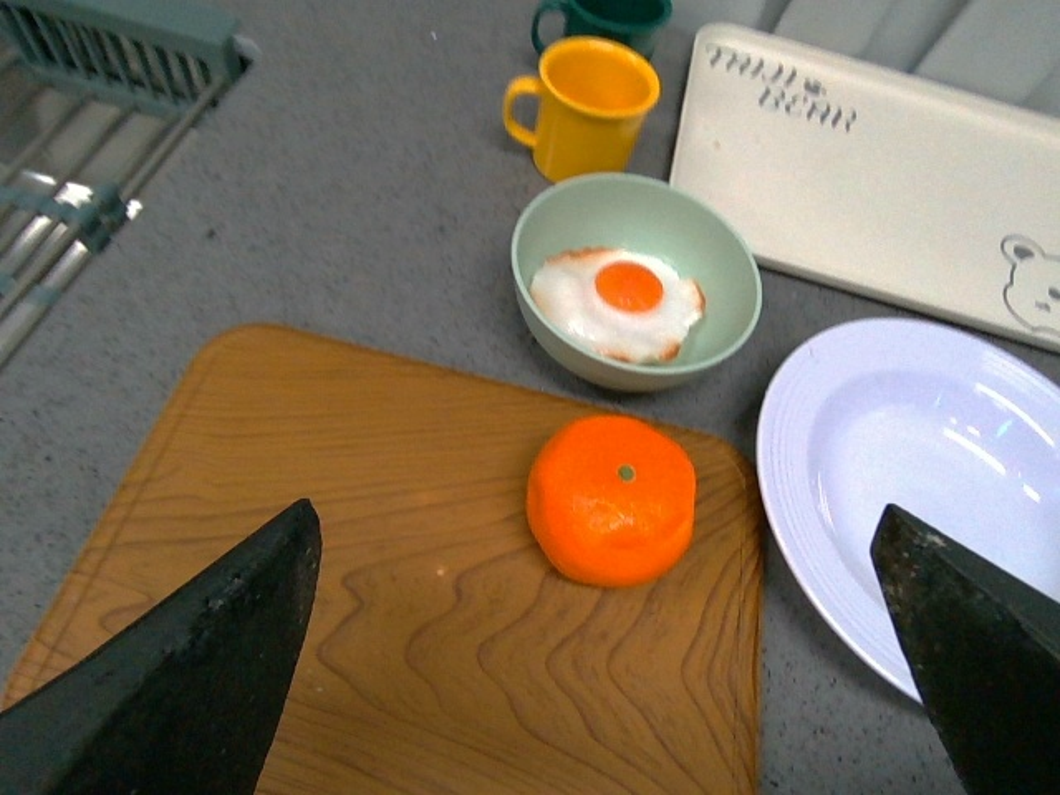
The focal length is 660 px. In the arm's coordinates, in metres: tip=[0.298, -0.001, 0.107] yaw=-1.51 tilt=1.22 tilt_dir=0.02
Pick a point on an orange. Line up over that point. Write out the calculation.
Orange: at (613, 484)
Going straight down, the gripper lands at: (486, 782)
Offset right in the picture ≈ 0.041 m
Offset up in the picture ≈ 0.095 m
Picture right, in the arm's axes = (cos(yaw), sin(yaw)) = (cos(-1.51), sin(-1.51)) = (0.061, -0.998)
Picture up, in the arm's axes = (-sin(yaw), cos(yaw)) = (0.998, 0.061)
Move = offset right × picture right + offset up × picture up = 0.041 × (0.061, -0.998) + 0.095 × (0.998, 0.061) = (0.097, -0.035) m
Target = tip + move = (0.298, -0.001) + (0.097, -0.035) = (0.395, -0.036) m
Distance to move = √(0.097² + (-0.035)²) = 0.103 m
Lined up to begin with (within 0.02 m)? 0.103 ≥ 0.02, so no
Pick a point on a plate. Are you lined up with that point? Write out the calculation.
Plate: at (911, 414)
Going straight down, the gripper lands at: (486, 782)
Offset right in the picture ≈ 0.235 m
Offset up in the picture ≈ 0.191 m
Picture right, in the arm's axes = (cos(yaw), sin(yaw)) = (cos(-1.51), sin(-1.51)) = (0.061, -0.998)
Picture up, in the arm's axes = (-sin(yaw), cos(yaw)) = (0.998, 0.061)
Move = offset right × picture right + offset up × picture up = 0.235 × (0.061, -0.998) + 0.191 × (0.998, 0.061) = (0.205, -0.223) m
Target = tip + move = (0.298, -0.001) + (0.205, -0.223) = (0.503, -0.224) m
Distance to move = √(0.205² + (-0.223)²) = 0.303 m
Lined up (within 0.02 m)? 0.303 ≥ 0.02, so no
